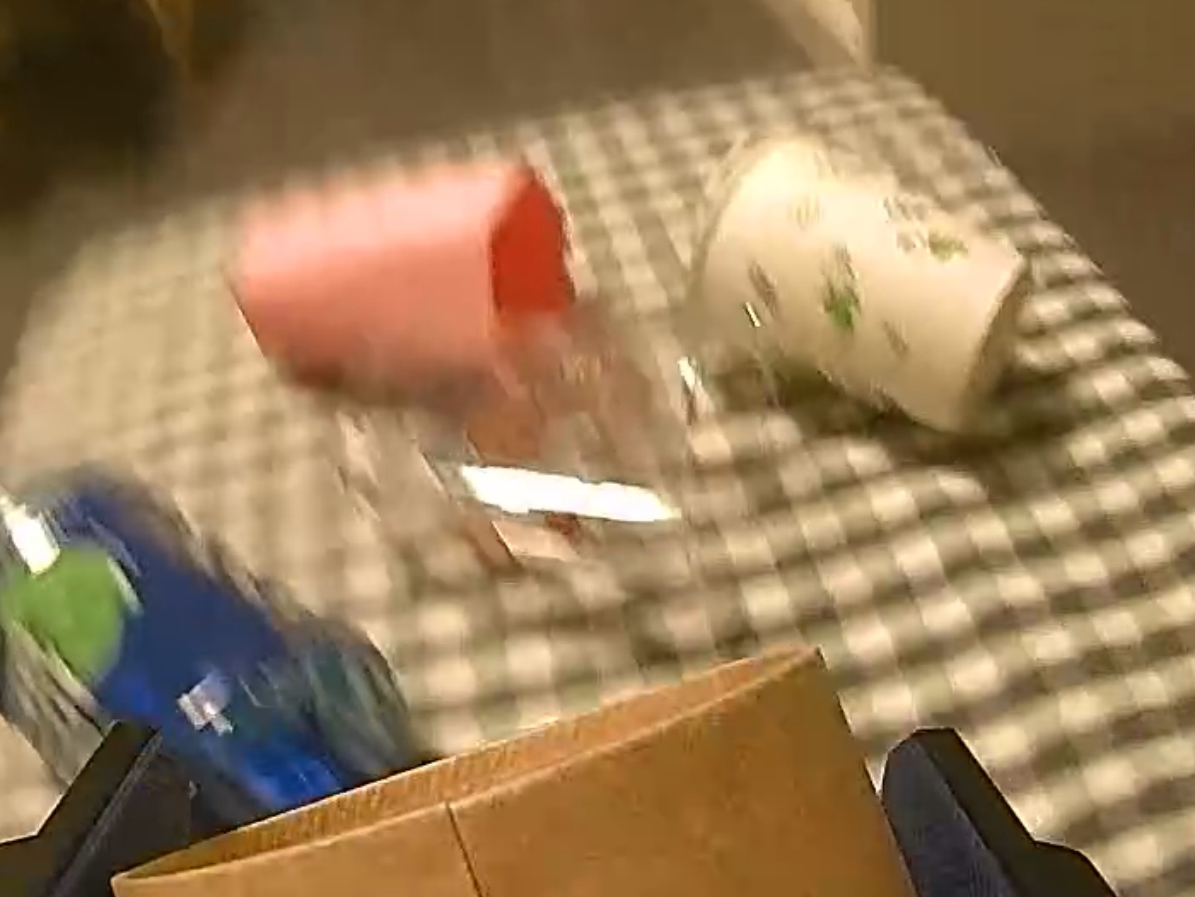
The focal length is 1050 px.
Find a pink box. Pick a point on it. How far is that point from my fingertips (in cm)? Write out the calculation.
Where the fingertips would meet: at (531, 735), depth ≈ 13.1 cm
Pink box: at (396, 282), depth ≈ 31.6 cm
Ahead = object depth - fingertip depth = 31.6 - 13.1 = 18.5 cm
Right of the fingertips ≈ -4.1 cm
Down from the fingertips ≈ -8.9 cm
Total distance = √(ahead² + right² + down²) = √(18.5² + (-4.1)² + (-8.9)²) = 20.9 cm
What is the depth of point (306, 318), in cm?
33.7
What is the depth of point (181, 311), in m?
0.415
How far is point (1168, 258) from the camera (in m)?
1.059
